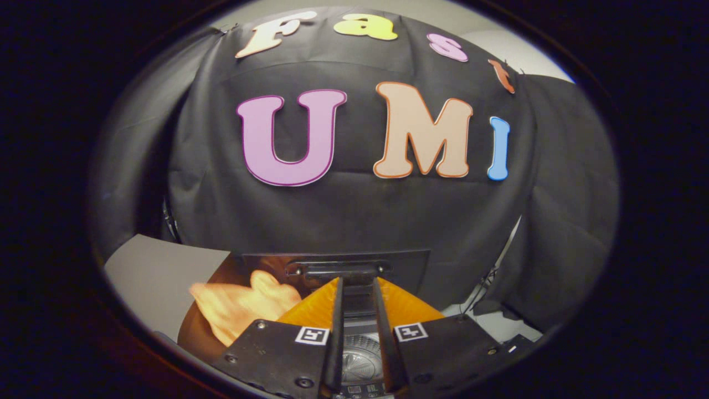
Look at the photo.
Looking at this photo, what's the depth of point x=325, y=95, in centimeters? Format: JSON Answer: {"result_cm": 36.7}
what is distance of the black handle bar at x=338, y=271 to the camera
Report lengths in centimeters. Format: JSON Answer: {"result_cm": 28.4}
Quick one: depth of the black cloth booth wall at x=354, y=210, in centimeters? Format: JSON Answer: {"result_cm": 51.2}
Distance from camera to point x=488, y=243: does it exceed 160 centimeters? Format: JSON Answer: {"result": false}
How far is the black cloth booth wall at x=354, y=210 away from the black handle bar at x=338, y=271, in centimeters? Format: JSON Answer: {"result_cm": 25.4}
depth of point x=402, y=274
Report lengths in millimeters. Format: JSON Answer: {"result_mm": 327}
